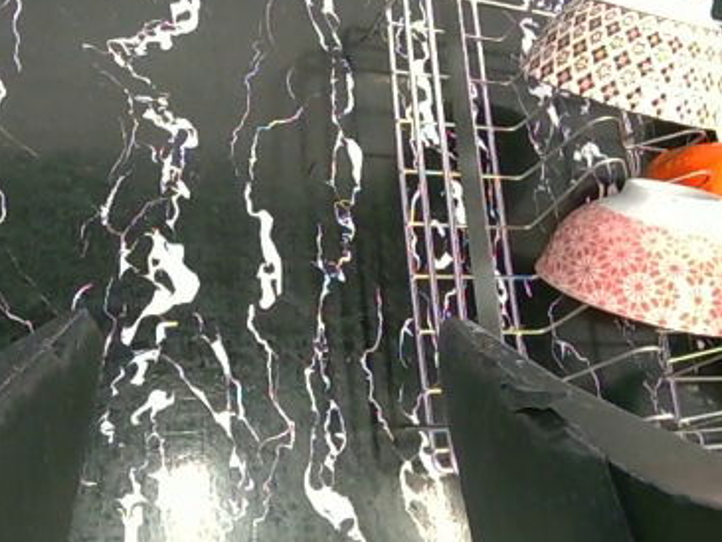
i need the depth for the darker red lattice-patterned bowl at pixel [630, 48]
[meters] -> approximately 0.394 m
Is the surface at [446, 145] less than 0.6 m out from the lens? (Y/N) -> Y
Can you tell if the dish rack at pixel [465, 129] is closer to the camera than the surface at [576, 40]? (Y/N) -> Y
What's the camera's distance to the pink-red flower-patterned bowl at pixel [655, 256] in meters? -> approximately 0.380 m
